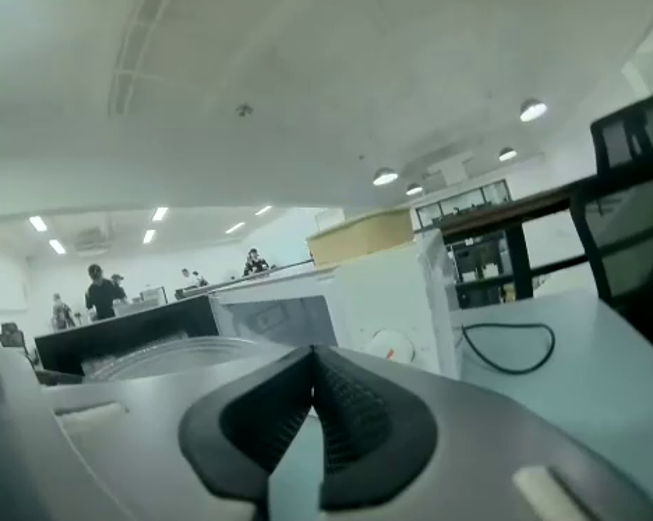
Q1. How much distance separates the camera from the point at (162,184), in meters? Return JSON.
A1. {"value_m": 2.67}

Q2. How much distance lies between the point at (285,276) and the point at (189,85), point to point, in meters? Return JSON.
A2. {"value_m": 3.29}

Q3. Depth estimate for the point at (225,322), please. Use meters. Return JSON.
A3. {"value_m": 0.46}

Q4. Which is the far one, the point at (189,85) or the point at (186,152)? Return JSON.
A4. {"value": "point at (186,152)"}

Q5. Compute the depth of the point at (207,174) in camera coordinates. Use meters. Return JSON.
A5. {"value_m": 3.14}

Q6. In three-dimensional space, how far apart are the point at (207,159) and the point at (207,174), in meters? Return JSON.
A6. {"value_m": 0.27}

